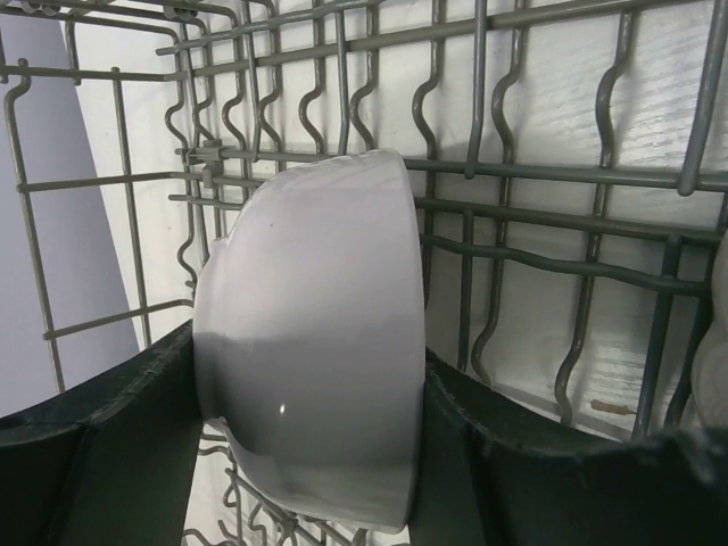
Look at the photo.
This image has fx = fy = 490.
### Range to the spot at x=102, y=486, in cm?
7.0 cm

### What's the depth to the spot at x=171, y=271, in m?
0.340 m

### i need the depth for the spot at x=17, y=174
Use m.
0.238 m

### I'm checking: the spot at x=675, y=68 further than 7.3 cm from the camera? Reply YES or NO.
YES

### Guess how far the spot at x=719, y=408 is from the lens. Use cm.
11.4 cm

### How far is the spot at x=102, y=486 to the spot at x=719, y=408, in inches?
4.9 in

